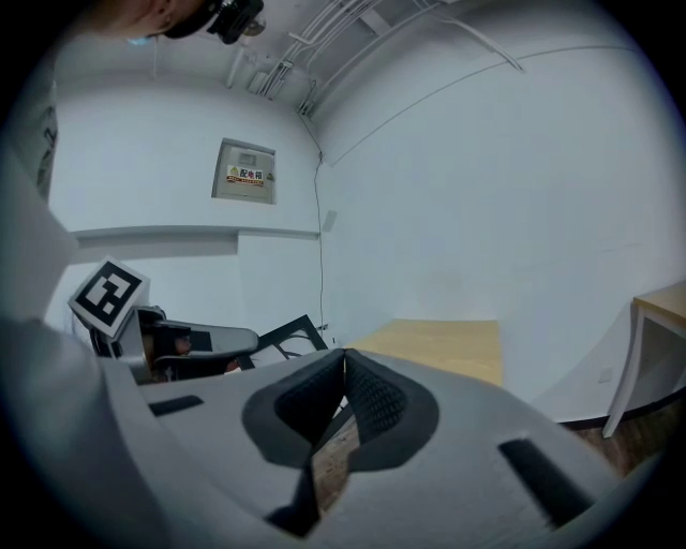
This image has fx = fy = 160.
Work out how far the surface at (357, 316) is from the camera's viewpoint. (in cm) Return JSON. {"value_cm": 126}
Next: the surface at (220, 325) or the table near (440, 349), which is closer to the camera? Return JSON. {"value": "table near (440, 349)"}
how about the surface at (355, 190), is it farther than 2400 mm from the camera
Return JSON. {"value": false}
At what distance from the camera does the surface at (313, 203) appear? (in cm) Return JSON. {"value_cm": 134}
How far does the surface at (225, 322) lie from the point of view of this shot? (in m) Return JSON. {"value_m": 0.92}
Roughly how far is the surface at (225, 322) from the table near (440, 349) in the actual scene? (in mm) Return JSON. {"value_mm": 1227}
